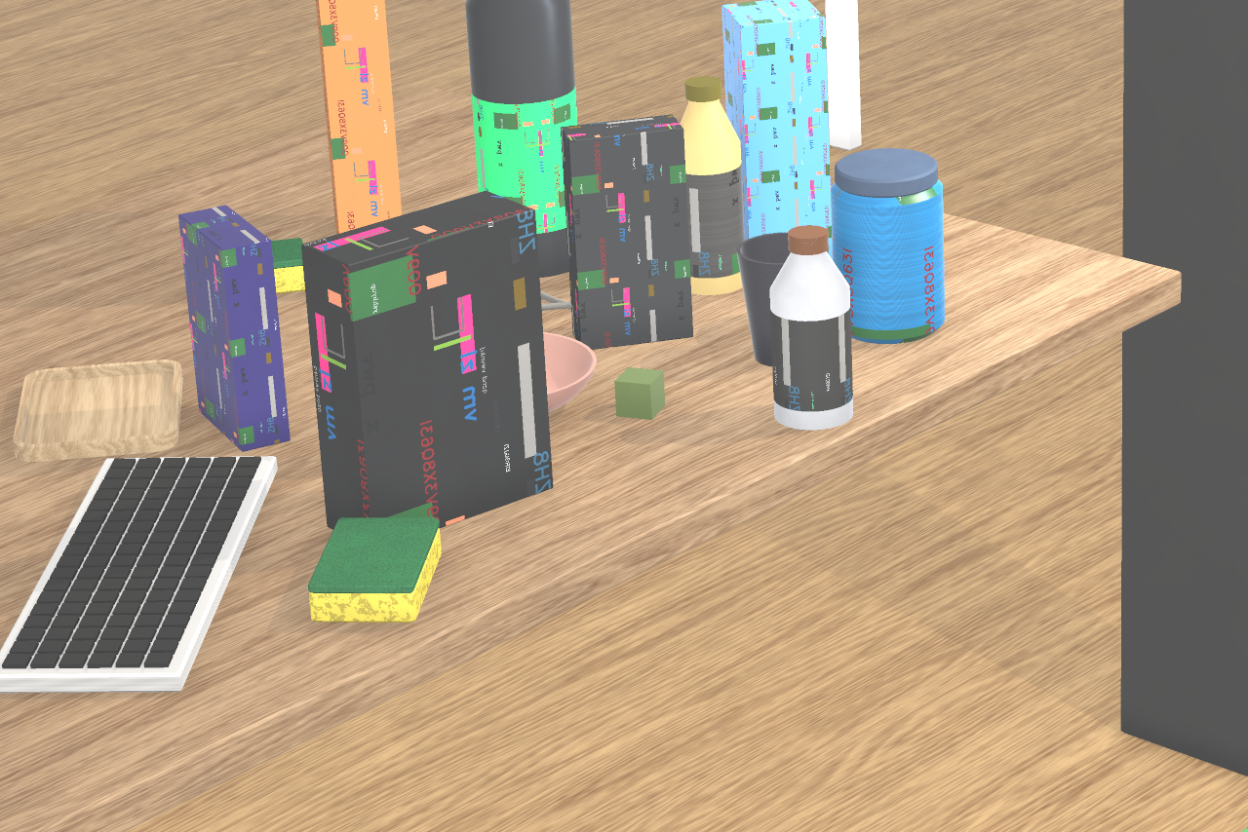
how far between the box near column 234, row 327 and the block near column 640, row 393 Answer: Roughly 0.31 m.
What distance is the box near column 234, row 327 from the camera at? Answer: Roughly 2.61 m.
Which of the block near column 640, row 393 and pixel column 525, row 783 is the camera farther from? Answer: Pixel column 525, row 783.
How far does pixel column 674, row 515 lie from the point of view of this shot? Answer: Roughly 2.50 m.
